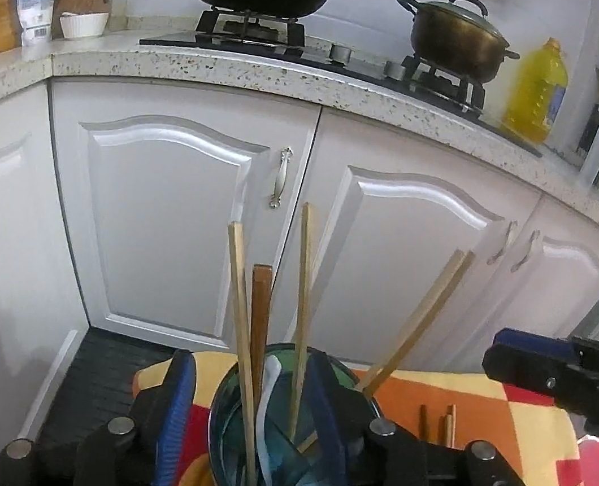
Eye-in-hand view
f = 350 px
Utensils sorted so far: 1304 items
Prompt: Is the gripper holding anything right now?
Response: No, the gripper doesn't appear to be holding anything.

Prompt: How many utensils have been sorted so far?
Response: 1304 items

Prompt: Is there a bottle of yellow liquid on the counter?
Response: Yes, a bottle of yellow liquid stands on the counter.

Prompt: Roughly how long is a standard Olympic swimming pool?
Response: 50 metres

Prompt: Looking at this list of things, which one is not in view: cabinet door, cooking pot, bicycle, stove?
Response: Bicycle

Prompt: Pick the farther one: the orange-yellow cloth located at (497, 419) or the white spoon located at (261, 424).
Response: The orange-yellow cloth.

